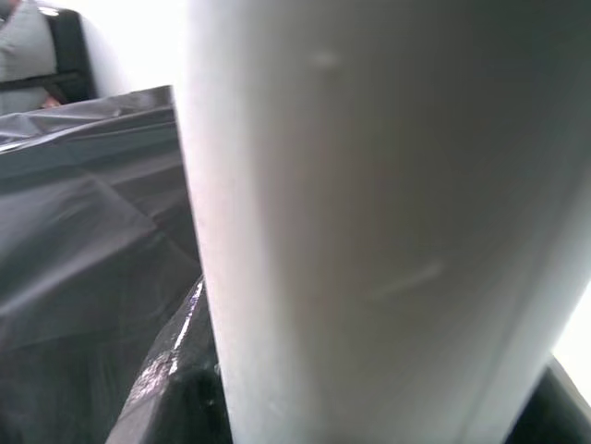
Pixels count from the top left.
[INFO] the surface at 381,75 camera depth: 4 centimetres.
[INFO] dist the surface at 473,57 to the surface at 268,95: 2 centimetres.
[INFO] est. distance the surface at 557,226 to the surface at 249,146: 4 centimetres.
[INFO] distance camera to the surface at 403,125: 4 centimetres.
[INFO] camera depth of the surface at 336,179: 4 centimetres.
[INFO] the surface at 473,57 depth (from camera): 3 centimetres.
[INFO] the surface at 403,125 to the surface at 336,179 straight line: 1 centimetre.
